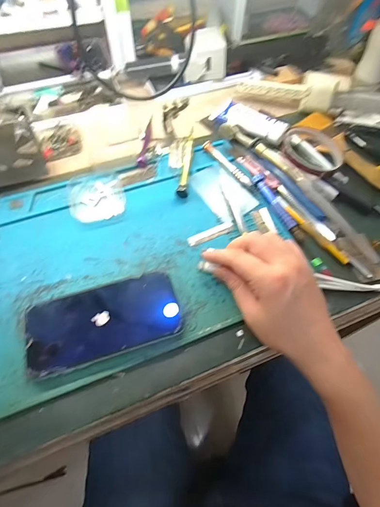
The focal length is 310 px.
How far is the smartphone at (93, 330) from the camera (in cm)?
30.1
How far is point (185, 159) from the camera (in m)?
0.40
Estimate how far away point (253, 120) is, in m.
0.43
